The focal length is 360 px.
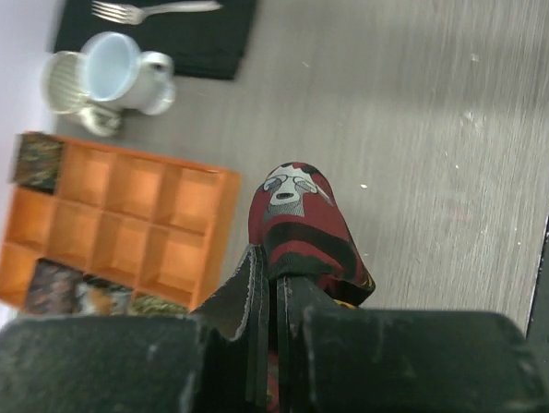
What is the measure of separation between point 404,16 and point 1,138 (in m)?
0.592

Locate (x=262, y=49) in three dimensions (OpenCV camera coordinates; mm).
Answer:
(-16, -209, 482)

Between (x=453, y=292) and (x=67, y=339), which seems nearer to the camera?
(x=67, y=339)

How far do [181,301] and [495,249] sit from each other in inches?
14.17

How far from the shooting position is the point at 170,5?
0.525 metres

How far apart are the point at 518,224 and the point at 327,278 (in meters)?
0.342

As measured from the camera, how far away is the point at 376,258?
1.366 feet

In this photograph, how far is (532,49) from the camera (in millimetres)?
380

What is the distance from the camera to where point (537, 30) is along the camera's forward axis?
14.95 inches

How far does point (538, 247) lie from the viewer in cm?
36.5

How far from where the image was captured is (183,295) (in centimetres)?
46.7

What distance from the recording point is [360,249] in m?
0.423

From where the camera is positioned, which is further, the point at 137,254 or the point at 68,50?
the point at 68,50

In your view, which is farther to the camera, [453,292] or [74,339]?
[453,292]

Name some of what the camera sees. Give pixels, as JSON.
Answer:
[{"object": "tie", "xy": [298, 222]}]

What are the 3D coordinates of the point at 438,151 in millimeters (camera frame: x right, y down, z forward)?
(185, -61, 403)

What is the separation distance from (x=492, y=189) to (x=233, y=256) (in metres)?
0.312

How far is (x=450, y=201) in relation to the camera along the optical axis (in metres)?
0.396
